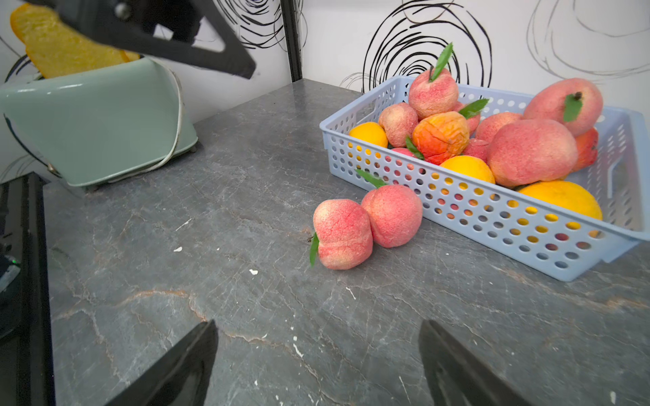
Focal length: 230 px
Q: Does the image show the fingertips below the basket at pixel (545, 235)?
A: yes
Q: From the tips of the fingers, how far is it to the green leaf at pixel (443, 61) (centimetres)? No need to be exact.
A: 38 cm
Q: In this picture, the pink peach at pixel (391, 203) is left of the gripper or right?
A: right
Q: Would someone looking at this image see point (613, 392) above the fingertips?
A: no
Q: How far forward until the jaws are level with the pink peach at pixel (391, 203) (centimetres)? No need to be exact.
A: 16 cm
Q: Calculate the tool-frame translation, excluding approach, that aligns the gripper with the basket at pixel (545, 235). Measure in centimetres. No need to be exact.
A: 22 cm to the right, 4 cm down
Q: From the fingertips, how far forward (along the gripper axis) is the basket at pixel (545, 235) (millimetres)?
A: 119 mm
